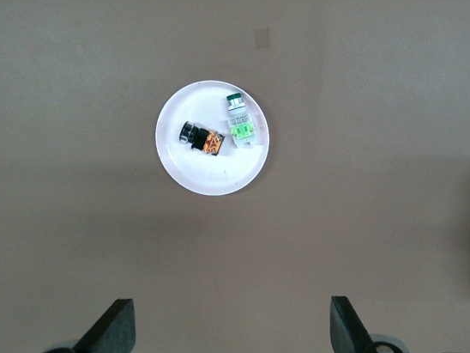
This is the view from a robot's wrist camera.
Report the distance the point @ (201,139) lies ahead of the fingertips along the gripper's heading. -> Approximately 0.371m
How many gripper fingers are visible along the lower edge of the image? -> Two gripper fingers are visible.
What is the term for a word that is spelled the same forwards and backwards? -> A palindrome
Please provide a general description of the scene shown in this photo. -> The photo looks down on a plain brownish-grey surface with a round white plate resting on it. On the plate lie a small black and orange item and a clear container with a dark green cap and a bright green label. The dark tips of a gripper are visible at the bottom edge of the view.
